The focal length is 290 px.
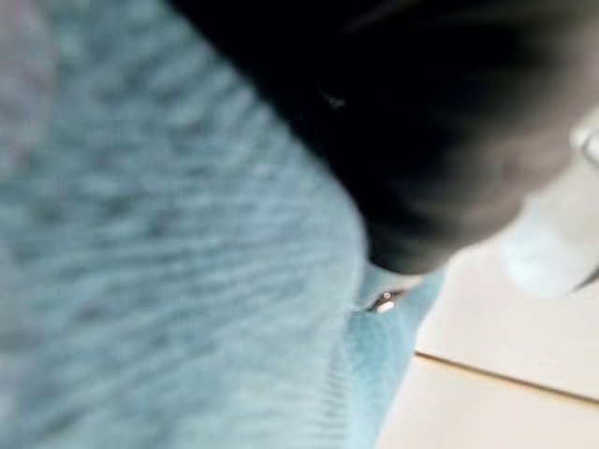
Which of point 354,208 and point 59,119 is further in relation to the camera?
point 354,208

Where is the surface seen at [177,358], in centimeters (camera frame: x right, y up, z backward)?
(-1.8, -1.7, -4.3)

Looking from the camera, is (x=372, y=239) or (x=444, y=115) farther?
(x=372, y=239)

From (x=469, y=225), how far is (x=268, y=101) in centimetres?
4.8

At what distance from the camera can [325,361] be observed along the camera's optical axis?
2.74 inches

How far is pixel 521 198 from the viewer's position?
0.205ft

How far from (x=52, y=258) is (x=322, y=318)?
4.8 centimetres

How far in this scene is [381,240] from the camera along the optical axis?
7.3 centimetres

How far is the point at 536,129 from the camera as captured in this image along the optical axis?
0.166 ft

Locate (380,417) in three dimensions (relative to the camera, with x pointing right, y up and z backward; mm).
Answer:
(27, -62, -104)

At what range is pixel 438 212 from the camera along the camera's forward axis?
61mm

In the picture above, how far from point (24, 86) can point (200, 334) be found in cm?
4.1

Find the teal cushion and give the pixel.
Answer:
(168,282)

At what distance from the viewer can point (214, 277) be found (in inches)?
1.82

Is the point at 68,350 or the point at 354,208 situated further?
the point at 354,208

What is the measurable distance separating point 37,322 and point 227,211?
2.9 centimetres

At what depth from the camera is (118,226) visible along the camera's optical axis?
4.3 cm

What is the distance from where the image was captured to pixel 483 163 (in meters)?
0.05
